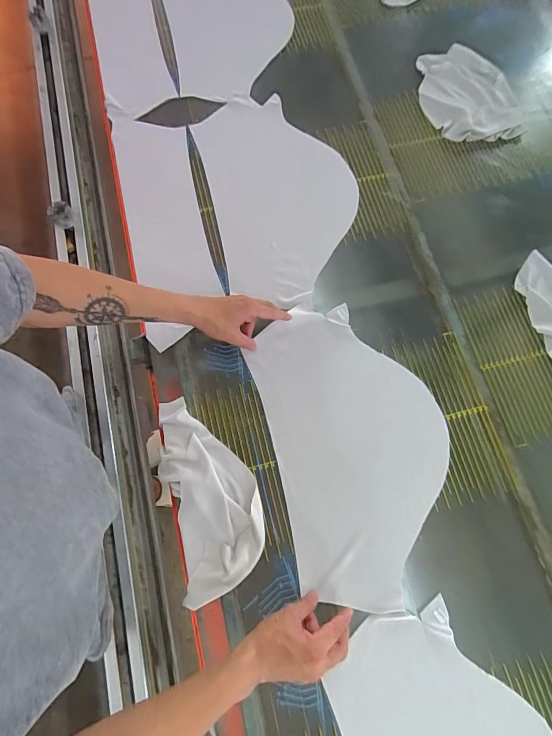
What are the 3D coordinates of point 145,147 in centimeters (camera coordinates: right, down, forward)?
(-27.1, -45.6, 76.2)

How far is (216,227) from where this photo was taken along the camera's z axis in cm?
73.2

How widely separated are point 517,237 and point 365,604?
29.67 inches

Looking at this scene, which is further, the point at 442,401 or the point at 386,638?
the point at 442,401

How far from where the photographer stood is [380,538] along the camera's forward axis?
0.582 metres

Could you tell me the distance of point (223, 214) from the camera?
0.746 m

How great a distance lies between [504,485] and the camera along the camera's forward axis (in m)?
0.608

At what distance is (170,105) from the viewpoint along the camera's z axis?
79.5 centimetres

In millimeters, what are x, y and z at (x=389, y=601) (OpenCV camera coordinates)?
(169, 347, 547)

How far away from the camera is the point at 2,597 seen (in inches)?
10.51

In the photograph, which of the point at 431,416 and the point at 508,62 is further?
the point at 508,62

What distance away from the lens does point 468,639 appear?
538 millimetres

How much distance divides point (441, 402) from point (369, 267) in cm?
29.1

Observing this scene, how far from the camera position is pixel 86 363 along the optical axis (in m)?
0.625

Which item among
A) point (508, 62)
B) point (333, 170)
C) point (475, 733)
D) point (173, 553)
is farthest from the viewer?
point (173, 553)

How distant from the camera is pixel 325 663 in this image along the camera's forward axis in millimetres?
455

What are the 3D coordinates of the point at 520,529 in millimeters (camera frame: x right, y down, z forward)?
(392, 258, 589)

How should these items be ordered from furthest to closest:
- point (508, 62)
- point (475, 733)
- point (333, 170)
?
point (508, 62)
point (333, 170)
point (475, 733)

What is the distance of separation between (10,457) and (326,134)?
32.57 inches

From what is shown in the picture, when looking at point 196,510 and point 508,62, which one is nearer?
point 196,510

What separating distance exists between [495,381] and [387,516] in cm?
30.7

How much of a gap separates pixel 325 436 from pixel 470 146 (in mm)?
738

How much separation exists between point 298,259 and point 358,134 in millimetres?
362
